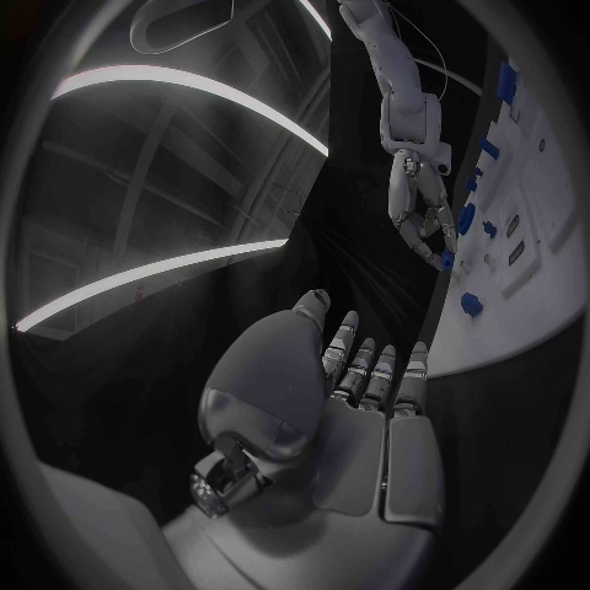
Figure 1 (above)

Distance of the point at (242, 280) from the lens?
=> Maybe 3.5 ft.
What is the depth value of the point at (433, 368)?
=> Somewhere near 0.5 ft.
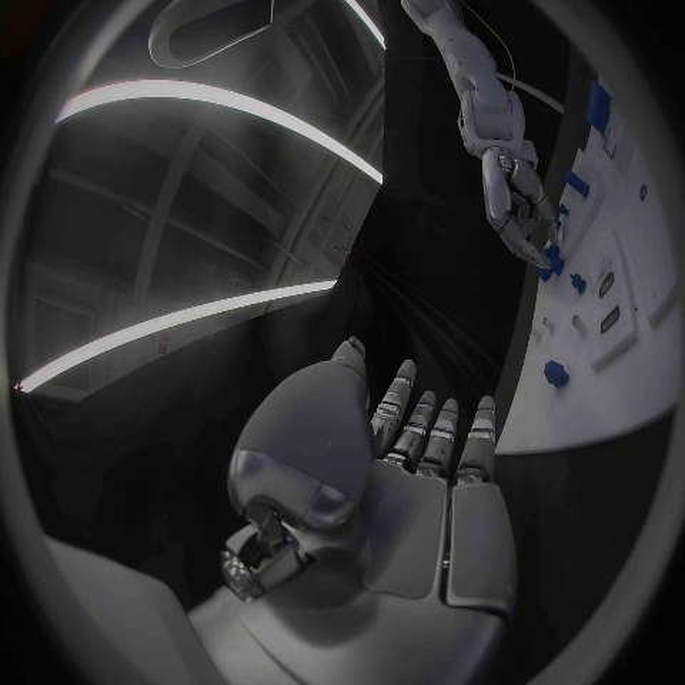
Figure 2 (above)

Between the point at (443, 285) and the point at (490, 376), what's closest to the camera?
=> The point at (490, 376) is closest.
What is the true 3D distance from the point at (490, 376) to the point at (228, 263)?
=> Just about 8.2 ft.
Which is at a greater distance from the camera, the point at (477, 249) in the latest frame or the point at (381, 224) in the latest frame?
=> The point at (381, 224) in the latest frame is further away.
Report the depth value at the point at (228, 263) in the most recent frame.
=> 6.4 ft.
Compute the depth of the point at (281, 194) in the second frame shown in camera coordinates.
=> Roughly 6.5 ft from the viewpoint.
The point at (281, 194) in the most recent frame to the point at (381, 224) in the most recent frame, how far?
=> That's roughly 4.4 ft.
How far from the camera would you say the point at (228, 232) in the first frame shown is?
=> Looks like 7.5 ft.
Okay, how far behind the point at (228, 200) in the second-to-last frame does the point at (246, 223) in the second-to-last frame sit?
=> Something like 1.1 ft.
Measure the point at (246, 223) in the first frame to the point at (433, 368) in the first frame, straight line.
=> Around 8.7 ft.
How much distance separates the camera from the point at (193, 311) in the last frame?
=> The point at (193, 311) in the last frame sits about 3.6 ft away.
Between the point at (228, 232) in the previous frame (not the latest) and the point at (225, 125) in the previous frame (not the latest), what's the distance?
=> Straight line: 3.9 ft.
